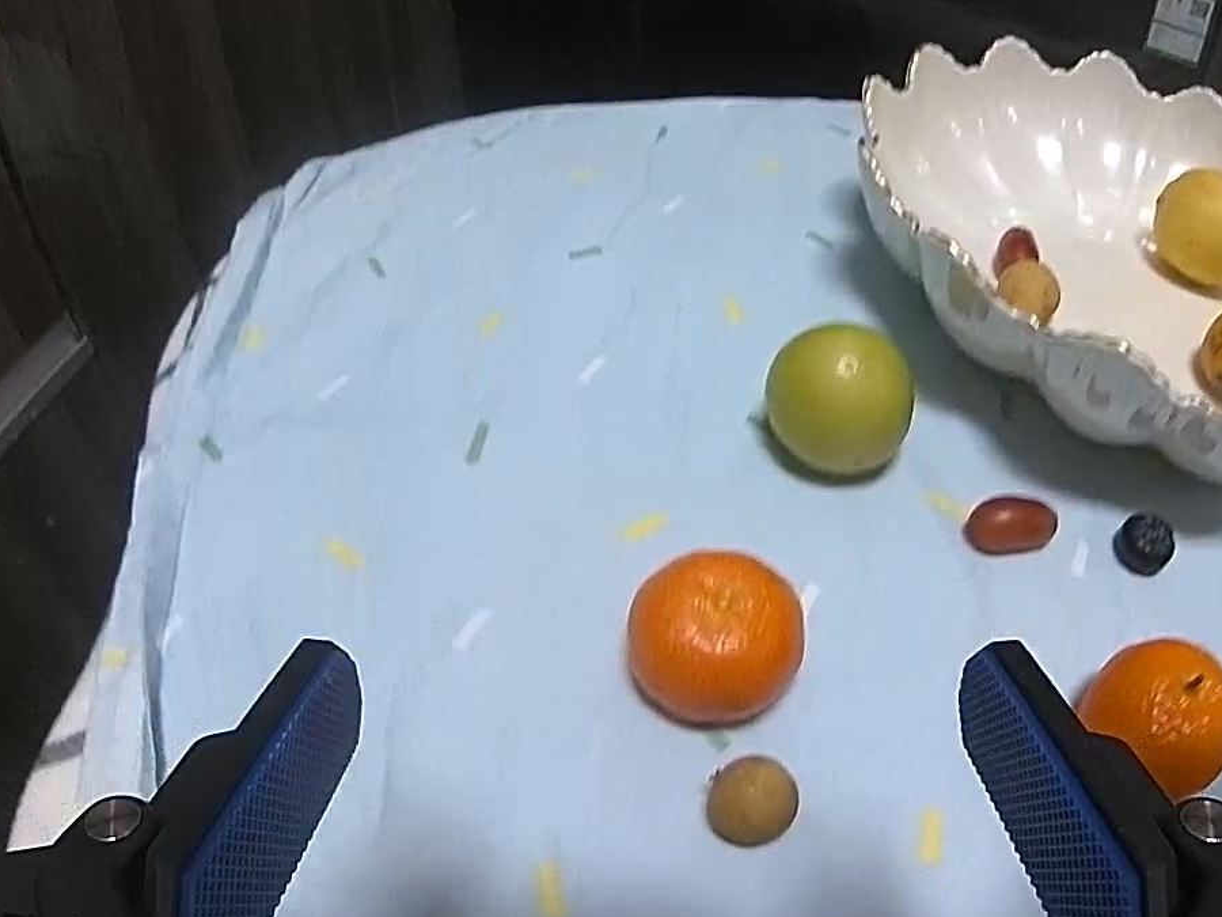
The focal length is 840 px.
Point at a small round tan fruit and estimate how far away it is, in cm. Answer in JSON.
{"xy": [752, 800], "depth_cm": 18.0}
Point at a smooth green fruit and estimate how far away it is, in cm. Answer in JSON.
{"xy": [837, 400], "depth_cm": 24.9}
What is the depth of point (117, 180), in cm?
41.7
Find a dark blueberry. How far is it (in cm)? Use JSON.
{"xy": [1142, 542], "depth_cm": 24.0}
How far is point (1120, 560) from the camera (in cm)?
24.6
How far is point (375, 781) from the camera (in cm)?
19.4
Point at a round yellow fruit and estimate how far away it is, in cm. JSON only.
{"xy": [1210, 227], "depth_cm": 31.3}
